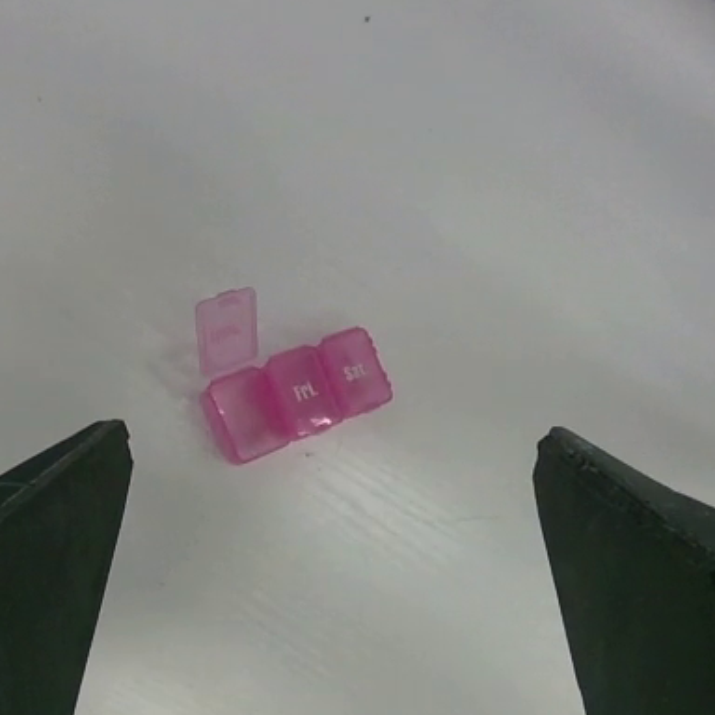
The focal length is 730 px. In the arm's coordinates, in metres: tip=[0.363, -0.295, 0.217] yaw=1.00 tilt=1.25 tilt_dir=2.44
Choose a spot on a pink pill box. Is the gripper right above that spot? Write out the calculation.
Pink pill box: pixel (310, 388)
Where the gripper would land: (182, 538)
Offset right in the picture ~ 0.050 m
Offset up in the picture ~ 0.067 m
Picture right, in the arm's axes = (cos(yaw), sin(yaw)) = (cos(1.00), sin(1.00)) = (0.540, 0.841)
Picture up, in the arm's axes = (-sin(yaw), cos(yaw)) = (-0.841, 0.540)
Move = offset right * picture right + offset up * picture up = 0.050 * (0.540, 0.841) + 0.067 * (-0.841, 0.540) = (-0.029, 0.078) m
Goal = tip + move = (0.363, -0.295) + (-0.029, 0.078) = (0.334, -0.217) m
Length of the move = sqrt((-0.029)**2 + 0.078**2) = 0.083 m
Lined up (within 0.02 m)? 0.083 >= 0.02, so no
